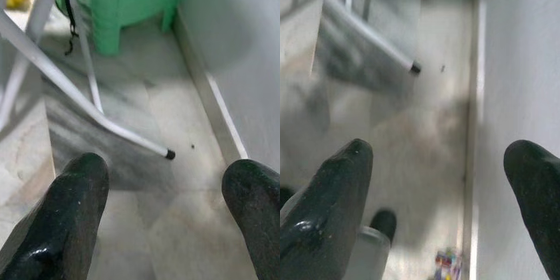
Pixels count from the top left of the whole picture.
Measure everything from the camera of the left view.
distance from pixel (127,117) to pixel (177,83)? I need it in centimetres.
Roughly 21.2 cm
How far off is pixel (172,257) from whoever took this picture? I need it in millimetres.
Roughly 674 mm
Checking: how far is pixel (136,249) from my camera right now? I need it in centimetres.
Roughly 67.0 cm
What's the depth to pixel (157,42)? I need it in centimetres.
Roughly 95.9 cm
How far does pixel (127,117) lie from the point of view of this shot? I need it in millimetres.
Roughly 818 mm
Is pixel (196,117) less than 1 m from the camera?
Yep
